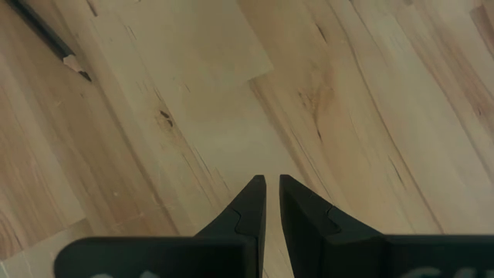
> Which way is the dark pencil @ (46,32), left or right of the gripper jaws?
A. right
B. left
B. left
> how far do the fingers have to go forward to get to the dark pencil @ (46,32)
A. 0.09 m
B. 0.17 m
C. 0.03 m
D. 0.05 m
D. 0.05 m
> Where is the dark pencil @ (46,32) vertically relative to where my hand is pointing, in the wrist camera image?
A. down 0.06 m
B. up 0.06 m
B. up 0.06 m
